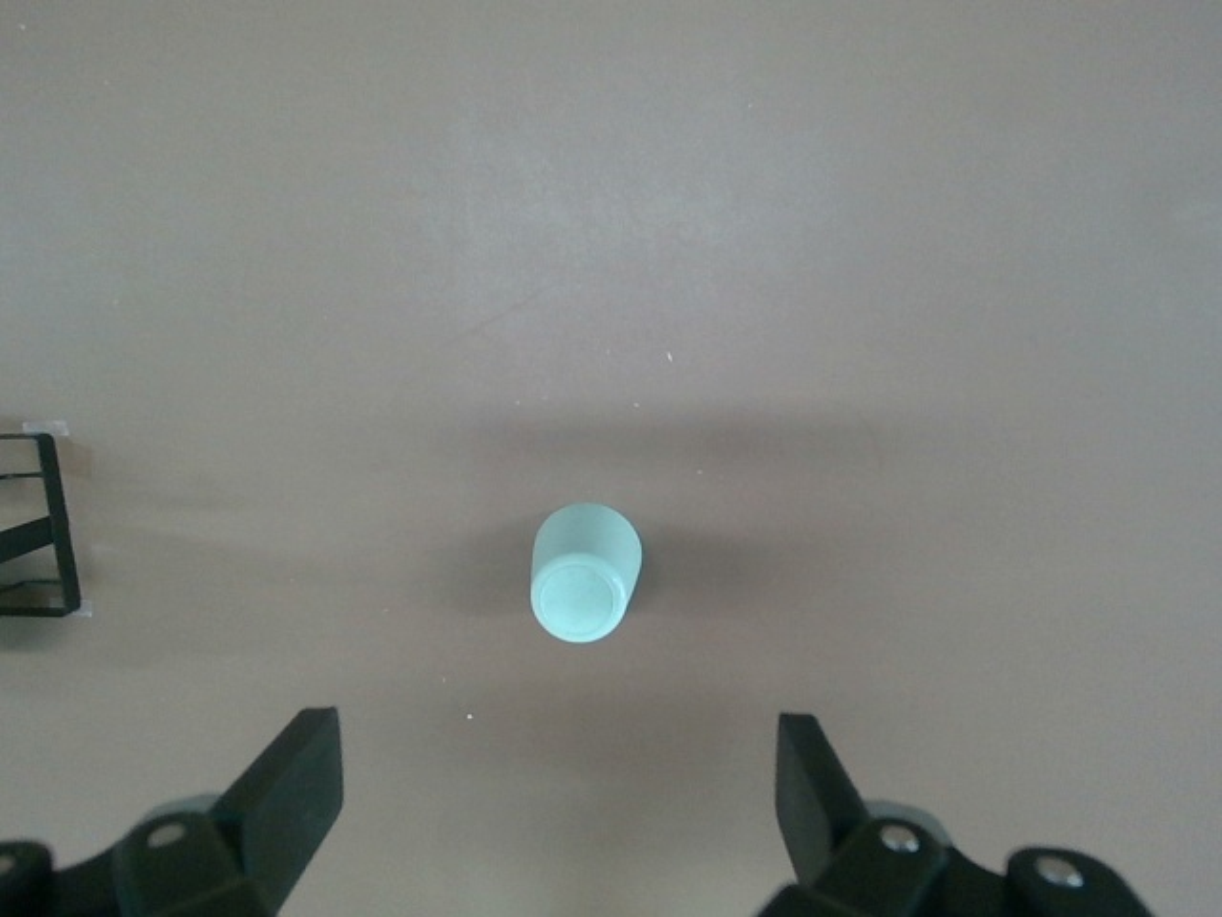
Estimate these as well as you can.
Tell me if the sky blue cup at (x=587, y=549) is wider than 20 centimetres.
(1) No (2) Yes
1
